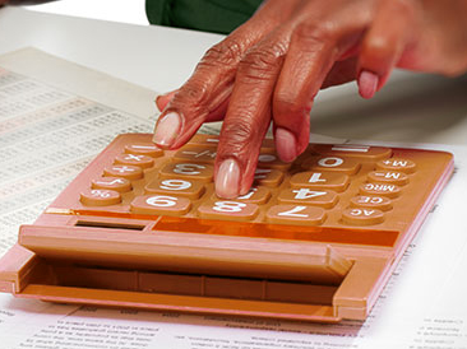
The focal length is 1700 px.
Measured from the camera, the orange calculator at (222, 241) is 0.608 m away.
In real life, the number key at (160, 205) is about 0.022 m long.
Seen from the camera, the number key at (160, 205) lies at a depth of 0.645 m.
